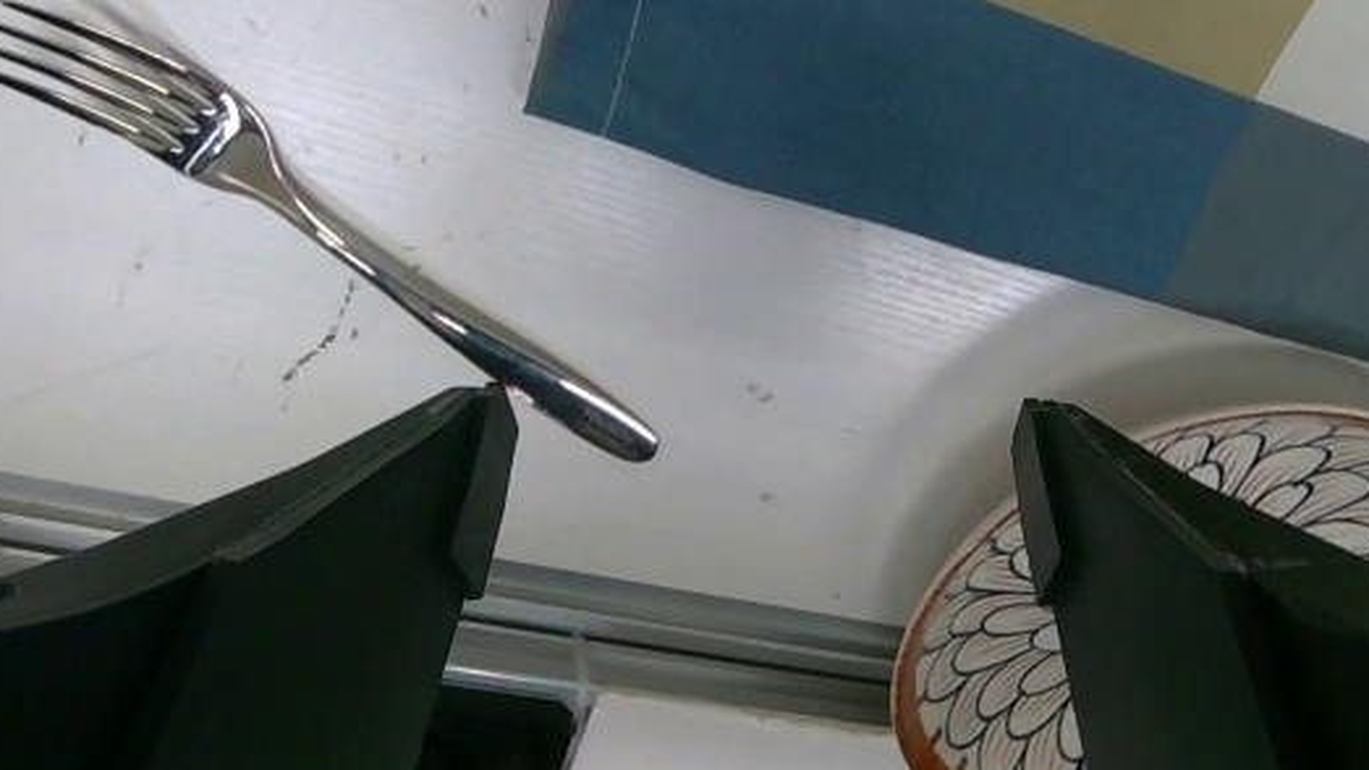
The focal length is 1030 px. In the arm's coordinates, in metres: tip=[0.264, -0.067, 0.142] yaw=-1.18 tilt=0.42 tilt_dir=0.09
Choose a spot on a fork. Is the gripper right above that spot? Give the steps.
Fork: pixel (121, 85)
Spot straight below the gripper: (712, 138)
Gap right in the image ≈ -0.140 m
Gap up in the image ≈ 0.017 m
Image right, in the arm's axes = (cos(yaw), sin(yaw)) = (cos(-1.18), sin(-1.18)) = (0.381, -0.925)
Image up, in the arm's axes = (-sin(yaw), cos(yaw)) = (0.925, 0.381)
Move = gap right × image right + gap up × image up = -0.140 × (0.381, -0.925) + 0.017 × (0.925, 0.381) = (-0.038, 0.136) m
New position = tip + move = (0.264, -0.067) + (-0.038, 0.136) = (0.226, 0.069) m
Distance to move = √((-0.038)² + 0.136²) = 0.141 m
Lined up (within 0.02 m)? 0.141 ≥ 0.02, so no
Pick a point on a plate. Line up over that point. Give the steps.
Plate: pixel (982, 700)
Spot straight below the gripper: (712, 138)
Gap right in the image ≈ 0.089 m
Gap up in the image ≈ -0.211 m
Image right, in the arm's axes = (cos(yaw), sin(yaw)) = (cos(-1.18), sin(-1.18)) = (0.381, -0.925)
Image up, in the arm's axes = (-sin(yaw), cos(yaw)) = (0.925, 0.381)
Move = gap right × image right + gap up × image up = 0.089 × (0.381, -0.925) + (-0.211) × (0.925, 0.381) = (-0.161, -0.163) m
New position = tip + move = (0.264, -0.067) + (-0.161, -0.163) = (0.103, -0.230) m
Distance to move = √((-0.161)² + (-0.163)²) = 0.229 m
Lined up already (within 0.02 m)? 0.229 ≥ 0.02, so no
